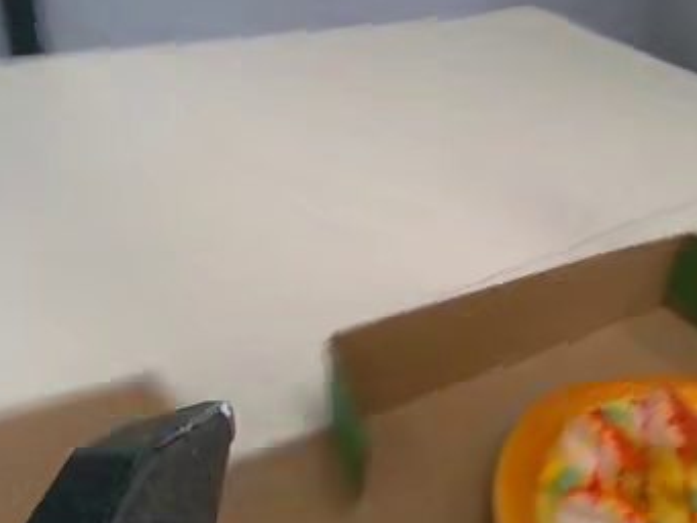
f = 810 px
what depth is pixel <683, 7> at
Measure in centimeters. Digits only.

86.4

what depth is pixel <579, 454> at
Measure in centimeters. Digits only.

29.7

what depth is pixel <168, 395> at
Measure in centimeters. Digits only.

34.5

